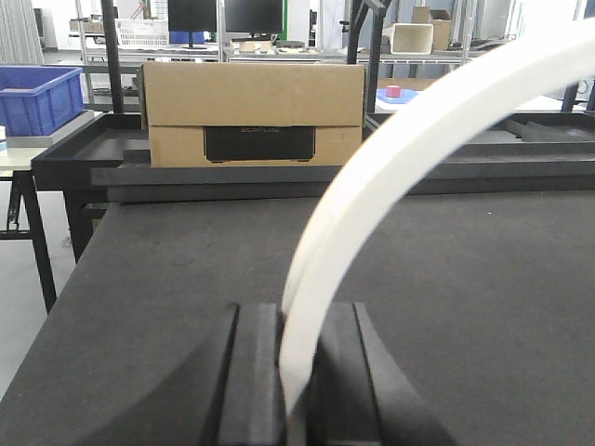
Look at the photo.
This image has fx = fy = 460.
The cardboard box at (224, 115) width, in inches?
8.1 inches
